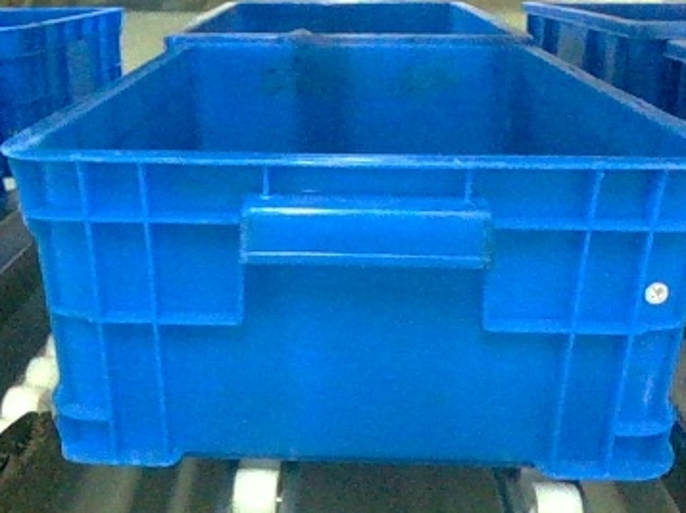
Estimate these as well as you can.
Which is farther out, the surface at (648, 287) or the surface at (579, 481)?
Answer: the surface at (579, 481)
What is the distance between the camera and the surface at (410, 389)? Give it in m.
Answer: 0.358 m
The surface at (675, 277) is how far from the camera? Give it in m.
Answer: 0.334 m
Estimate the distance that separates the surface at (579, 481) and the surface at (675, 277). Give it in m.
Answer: 0.133 m
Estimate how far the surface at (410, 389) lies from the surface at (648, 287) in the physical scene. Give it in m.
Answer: 0.113 m
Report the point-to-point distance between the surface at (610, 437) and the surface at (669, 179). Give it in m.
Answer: 0.124 m
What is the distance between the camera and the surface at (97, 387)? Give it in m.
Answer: 0.359 m
